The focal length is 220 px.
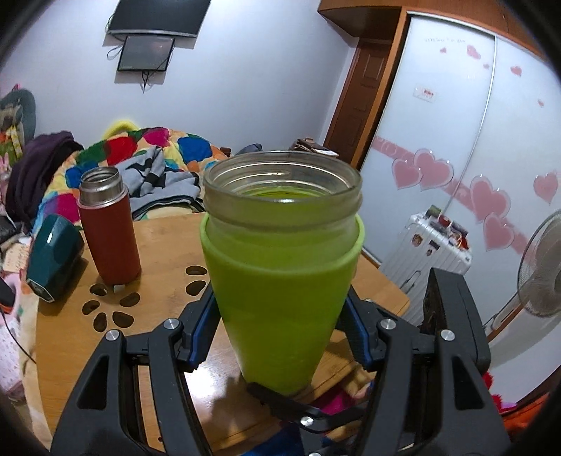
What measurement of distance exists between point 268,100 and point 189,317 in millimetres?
2195

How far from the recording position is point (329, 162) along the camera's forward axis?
75mm

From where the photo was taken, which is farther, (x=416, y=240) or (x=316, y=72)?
(x=316, y=72)

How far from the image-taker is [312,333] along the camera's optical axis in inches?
2.96

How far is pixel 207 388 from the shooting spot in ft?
0.462

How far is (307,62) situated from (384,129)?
1.228m

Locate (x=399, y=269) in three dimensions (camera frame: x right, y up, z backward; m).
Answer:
(0.551, -0.199, -0.882)

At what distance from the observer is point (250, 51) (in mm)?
1427

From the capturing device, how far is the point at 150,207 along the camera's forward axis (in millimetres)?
473

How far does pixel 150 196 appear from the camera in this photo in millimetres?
496

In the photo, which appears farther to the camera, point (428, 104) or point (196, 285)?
point (428, 104)

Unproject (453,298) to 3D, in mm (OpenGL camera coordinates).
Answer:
(98, -41, -89)

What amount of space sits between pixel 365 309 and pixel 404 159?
1463mm

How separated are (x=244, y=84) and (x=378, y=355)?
6.836 ft

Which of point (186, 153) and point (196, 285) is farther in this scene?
point (186, 153)

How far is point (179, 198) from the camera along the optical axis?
0.509 meters

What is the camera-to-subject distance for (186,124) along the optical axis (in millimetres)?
1571

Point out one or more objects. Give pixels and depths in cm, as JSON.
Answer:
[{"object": "green cup", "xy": [281, 267], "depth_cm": 5.4}, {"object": "wooden table", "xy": [168, 246], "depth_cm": 27.9}]
